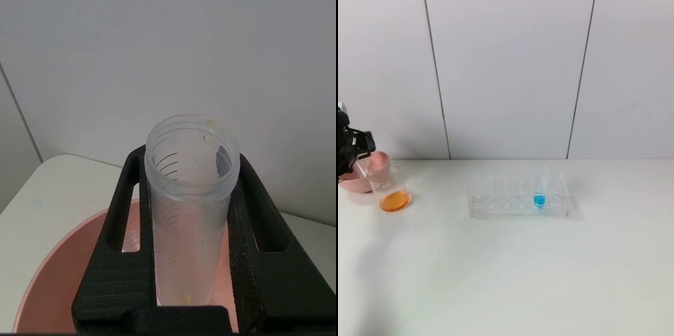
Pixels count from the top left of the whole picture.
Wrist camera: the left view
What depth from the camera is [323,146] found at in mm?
219

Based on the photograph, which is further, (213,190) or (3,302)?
(3,302)

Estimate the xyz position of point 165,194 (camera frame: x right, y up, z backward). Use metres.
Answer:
(-0.001, -0.009, -0.103)

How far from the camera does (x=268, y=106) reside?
0.207 meters

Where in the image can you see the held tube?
(190, 208)

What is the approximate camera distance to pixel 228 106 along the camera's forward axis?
0.712 ft

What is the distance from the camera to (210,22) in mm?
177

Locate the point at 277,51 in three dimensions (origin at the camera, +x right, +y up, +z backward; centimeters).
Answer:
(6.3, 6.7, -17.8)

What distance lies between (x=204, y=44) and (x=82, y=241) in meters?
0.141

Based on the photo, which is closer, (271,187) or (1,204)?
(271,187)

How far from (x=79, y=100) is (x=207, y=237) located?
0.604ft

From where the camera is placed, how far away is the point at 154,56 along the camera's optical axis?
0.204 meters

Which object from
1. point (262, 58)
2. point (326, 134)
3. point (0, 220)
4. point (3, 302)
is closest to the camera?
point (262, 58)

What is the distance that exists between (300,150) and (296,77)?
0.063 m

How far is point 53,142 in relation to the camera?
0.312 meters

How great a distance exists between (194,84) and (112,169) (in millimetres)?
139

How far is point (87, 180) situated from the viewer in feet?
1.000

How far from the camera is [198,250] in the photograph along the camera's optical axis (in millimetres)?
121
